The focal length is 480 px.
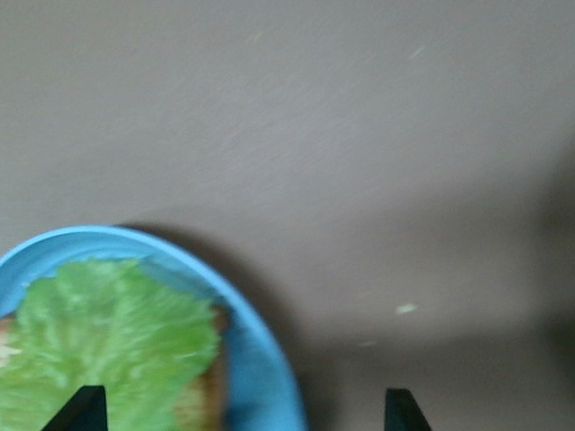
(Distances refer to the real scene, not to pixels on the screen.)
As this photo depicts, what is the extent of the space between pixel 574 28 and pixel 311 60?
10.2 centimetres

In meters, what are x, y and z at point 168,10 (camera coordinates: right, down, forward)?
(-0.057, -0.098, 0.228)

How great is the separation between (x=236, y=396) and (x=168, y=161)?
119mm

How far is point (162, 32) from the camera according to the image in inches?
9.05

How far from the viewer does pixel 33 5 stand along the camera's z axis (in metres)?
0.250

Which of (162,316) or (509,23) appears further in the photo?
(162,316)

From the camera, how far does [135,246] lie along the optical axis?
0.733 feet

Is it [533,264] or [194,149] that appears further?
[194,149]

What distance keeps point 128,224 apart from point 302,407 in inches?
4.99

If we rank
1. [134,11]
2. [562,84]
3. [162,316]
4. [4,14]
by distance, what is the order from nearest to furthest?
[562,84] → [162,316] → [134,11] → [4,14]

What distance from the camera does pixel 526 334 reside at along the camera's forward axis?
7.62 inches

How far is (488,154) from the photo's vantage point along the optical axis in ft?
0.630

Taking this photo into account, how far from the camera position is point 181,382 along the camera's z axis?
8.19 inches

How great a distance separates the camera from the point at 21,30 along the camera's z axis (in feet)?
0.833

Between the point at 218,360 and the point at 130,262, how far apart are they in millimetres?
62

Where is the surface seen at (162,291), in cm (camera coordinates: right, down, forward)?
(-5.7, 3.5, 21.7)

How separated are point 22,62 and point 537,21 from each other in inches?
9.84

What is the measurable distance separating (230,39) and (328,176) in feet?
0.256

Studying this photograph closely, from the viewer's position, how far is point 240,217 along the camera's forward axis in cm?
22.6

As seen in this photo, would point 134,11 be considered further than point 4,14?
No

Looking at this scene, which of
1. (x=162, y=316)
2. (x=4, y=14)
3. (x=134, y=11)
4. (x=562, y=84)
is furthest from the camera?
(x=4, y=14)

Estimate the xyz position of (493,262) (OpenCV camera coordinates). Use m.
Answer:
(0.084, 0.019, 0.195)

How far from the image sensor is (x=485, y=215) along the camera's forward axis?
0.638ft
